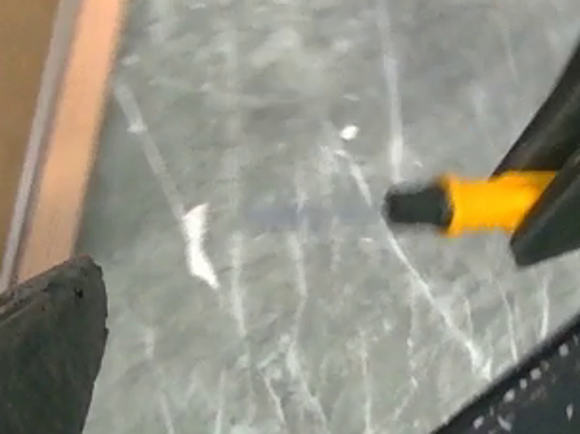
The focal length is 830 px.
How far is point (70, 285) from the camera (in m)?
0.131
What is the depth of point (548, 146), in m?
0.247
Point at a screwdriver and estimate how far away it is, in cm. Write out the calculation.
Pixel: (461, 206)
Endpoints: (385, 207), (534, 201)
Span in the image = sqrt((534 - 385)^2 + (207 - 201)^2) = 149 px
True span: about 4.4 cm
Depth = focal length * true span / span in the image = 830 * 4.4 / 149 = 24.5 cm
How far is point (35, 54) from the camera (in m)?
0.278
